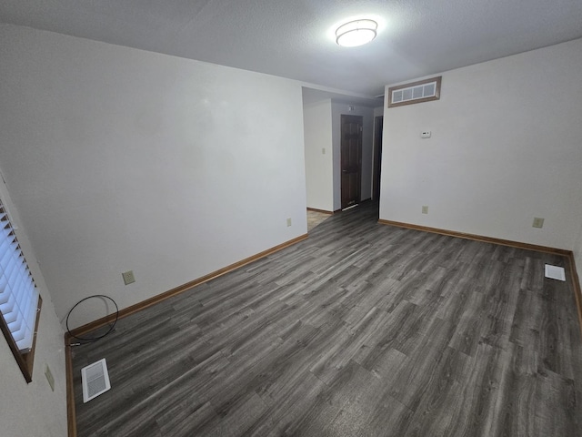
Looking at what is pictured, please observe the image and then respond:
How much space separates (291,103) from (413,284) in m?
2.73

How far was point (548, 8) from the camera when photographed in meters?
1.78

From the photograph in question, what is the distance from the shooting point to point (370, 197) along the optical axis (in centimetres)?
634

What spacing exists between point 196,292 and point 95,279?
2.92 ft

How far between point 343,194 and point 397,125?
1.83 meters

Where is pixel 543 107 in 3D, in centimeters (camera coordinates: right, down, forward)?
(286, -125, 274)

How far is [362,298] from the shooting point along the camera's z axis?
2.32m

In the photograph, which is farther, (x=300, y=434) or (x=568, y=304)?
(x=568, y=304)

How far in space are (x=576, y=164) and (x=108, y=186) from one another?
4746 millimetres

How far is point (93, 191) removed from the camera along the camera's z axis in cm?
200

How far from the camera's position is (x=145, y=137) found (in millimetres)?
2188

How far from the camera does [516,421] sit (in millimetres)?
1251

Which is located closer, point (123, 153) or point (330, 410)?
point (330, 410)

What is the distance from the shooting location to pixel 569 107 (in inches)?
103

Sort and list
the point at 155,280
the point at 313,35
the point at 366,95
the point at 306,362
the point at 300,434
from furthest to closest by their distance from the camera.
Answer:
the point at 366,95
the point at 155,280
the point at 313,35
the point at 306,362
the point at 300,434

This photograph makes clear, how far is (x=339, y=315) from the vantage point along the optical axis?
6.93 ft

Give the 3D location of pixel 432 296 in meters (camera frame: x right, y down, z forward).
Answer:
(1.34, 0.74, 2.29)

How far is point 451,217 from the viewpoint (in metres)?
3.67

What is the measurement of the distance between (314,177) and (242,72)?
9.38 feet

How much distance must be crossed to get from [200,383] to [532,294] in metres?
2.91

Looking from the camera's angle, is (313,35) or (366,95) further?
(366,95)

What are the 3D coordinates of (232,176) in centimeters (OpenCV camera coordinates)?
(-69, -50, 285)

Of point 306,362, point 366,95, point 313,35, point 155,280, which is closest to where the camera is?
point 306,362
